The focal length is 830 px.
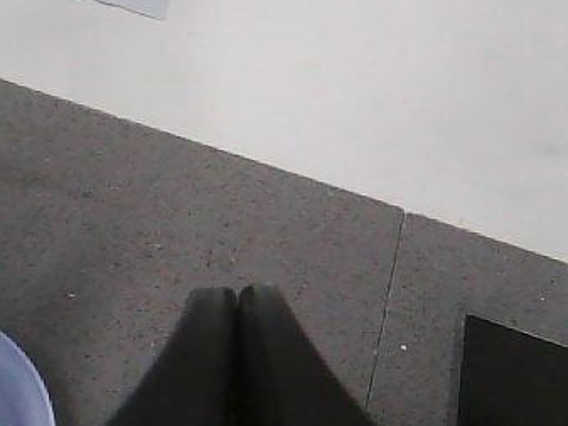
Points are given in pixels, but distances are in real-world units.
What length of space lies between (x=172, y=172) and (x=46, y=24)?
0.173 meters

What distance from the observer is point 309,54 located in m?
0.676

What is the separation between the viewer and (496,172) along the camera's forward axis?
704 mm

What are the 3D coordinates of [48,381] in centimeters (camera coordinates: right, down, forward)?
(-15.1, 10.8, 54.3)

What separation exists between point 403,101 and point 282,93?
10.2 cm

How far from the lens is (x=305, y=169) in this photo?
0.750m

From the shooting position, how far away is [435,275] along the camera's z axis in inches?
27.39

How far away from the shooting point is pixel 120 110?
758 mm

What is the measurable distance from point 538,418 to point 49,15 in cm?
50.2

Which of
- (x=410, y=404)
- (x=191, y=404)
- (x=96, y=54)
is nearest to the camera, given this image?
(x=191, y=404)

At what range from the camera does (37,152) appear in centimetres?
70.5

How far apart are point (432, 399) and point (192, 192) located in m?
0.253

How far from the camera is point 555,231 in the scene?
72.6 centimetres

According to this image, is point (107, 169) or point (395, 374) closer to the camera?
point (395, 374)

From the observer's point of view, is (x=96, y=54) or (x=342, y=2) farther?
(x=96, y=54)

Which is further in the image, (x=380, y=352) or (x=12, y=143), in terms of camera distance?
(x=12, y=143)

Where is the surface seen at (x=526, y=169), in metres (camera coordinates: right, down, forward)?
(0.197, -0.036, 0.695)

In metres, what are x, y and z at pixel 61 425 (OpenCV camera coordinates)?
(-0.137, 0.130, 0.523)

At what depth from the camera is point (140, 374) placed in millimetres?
564

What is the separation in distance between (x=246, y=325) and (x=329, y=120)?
61.7 centimetres

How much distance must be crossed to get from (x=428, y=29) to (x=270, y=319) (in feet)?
1.847

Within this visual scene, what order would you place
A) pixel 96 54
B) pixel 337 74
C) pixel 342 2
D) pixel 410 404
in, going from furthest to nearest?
1. pixel 96 54
2. pixel 337 74
3. pixel 342 2
4. pixel 410 404

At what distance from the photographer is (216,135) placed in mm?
751
